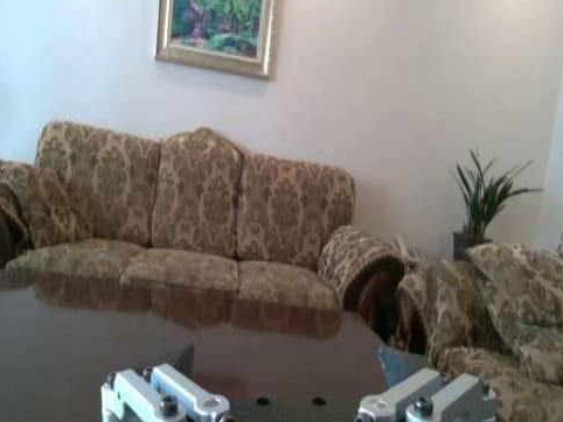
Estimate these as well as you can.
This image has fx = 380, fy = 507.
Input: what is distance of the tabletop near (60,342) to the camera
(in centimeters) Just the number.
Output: 97.5
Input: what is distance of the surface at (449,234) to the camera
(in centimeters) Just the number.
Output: 299.6
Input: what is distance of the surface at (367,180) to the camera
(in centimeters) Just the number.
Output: 289.0
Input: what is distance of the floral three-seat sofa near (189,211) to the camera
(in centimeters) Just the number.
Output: 242.2
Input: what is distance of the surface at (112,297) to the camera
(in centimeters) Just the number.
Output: 132.1
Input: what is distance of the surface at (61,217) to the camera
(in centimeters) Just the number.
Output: 202.9
